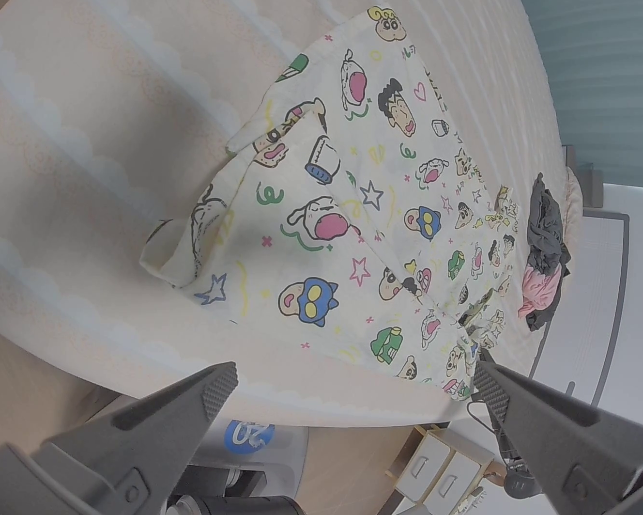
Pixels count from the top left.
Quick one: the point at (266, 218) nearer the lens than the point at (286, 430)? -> yes
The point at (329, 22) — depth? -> roughly 17.4 cm
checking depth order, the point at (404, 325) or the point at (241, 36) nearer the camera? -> the point at (241, 36)
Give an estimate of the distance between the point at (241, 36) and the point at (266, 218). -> roughly 13.9 cm
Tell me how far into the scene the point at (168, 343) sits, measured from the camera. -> roughly 15.3 cm
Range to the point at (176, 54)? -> roughly 12.5 cm
